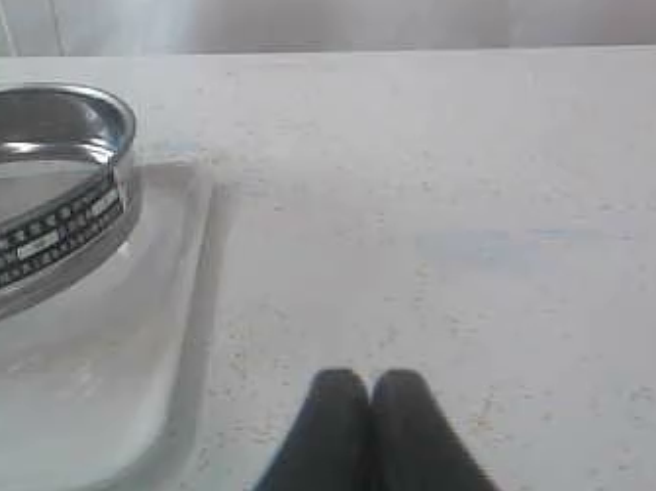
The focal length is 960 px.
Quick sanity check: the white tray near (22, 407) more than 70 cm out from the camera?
no
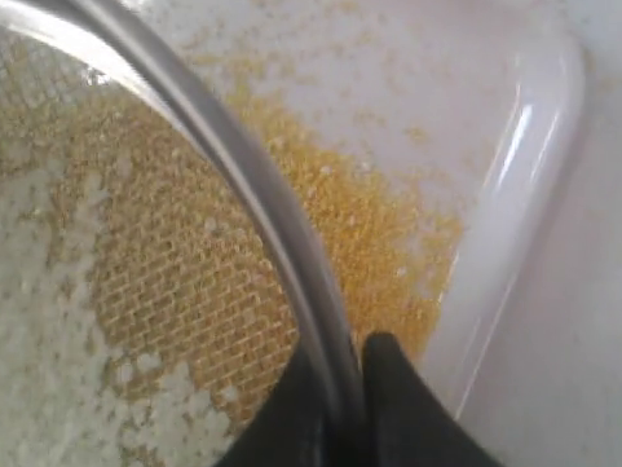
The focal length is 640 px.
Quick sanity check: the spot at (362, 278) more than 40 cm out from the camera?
no
